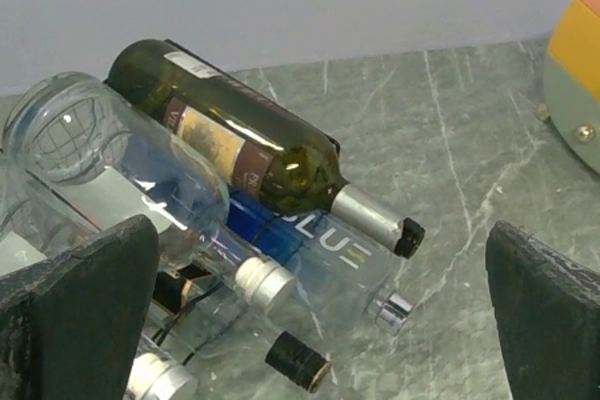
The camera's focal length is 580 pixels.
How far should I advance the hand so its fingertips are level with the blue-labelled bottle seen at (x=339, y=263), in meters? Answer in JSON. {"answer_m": 0.160}
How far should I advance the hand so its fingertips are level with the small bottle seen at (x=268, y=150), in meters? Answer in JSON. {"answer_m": 0.202}
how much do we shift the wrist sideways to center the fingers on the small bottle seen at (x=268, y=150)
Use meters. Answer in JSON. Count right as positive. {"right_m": -0.053}
